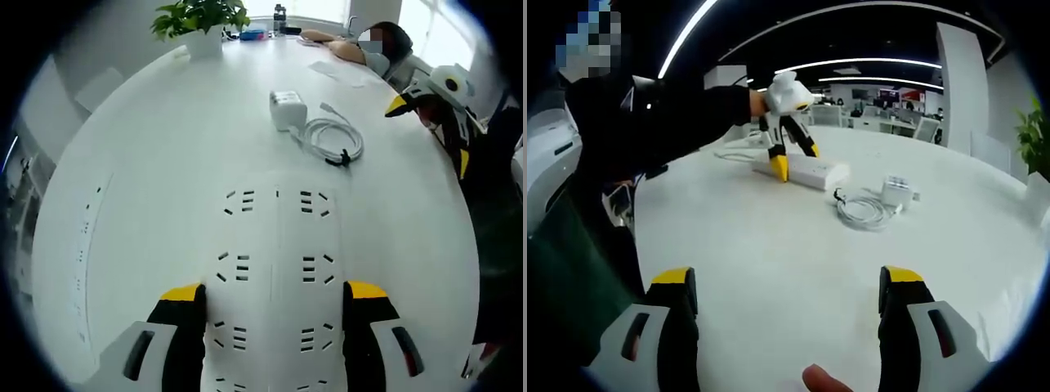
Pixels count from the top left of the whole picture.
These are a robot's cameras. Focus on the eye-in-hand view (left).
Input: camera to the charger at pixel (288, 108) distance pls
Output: 162mm.
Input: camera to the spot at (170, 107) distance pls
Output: 238mm.
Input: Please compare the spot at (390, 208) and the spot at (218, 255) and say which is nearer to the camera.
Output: The spot at (218, 255).
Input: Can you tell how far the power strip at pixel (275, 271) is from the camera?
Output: 88mm.
